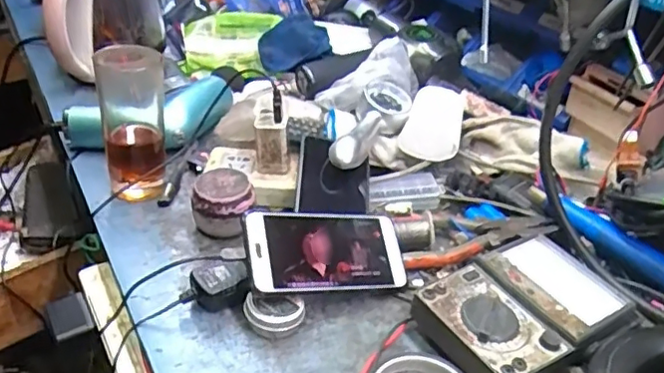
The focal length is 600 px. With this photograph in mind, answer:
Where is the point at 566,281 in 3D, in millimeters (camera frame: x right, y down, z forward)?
(227, 92, 582)

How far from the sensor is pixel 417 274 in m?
0.592

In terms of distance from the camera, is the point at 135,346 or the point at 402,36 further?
the point at 402,36

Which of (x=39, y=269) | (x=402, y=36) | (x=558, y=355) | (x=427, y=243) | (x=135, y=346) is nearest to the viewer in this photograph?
(x=558, y=355)

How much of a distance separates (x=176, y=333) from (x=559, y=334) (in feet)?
1.034

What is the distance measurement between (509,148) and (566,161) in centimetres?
7.3

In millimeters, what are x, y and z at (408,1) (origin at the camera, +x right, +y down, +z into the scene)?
(137, -332, 1079)

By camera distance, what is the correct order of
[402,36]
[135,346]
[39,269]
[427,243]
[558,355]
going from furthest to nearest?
[402,36] → [39,269] → [427,243] → [135,346] → [558,355]

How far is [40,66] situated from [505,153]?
0.776 meters

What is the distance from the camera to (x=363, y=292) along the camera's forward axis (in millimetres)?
557

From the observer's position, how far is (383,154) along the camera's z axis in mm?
714

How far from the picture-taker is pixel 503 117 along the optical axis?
78.8cm

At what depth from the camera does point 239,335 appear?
50.6 centimetres

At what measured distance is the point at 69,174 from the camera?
74.7 cm

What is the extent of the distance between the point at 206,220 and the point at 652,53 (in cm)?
49.2

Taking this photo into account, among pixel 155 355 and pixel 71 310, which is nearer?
pixel 155 355

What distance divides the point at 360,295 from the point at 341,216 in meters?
0.077

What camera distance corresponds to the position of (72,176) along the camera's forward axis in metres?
0.745

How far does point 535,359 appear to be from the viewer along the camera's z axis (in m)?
0.464

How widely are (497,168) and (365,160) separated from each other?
0.604 ft

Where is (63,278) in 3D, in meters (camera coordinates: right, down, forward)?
(-0.321, 0.110, 0.718)

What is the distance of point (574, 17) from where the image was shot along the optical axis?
729 mm

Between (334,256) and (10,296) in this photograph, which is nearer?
(334,256)
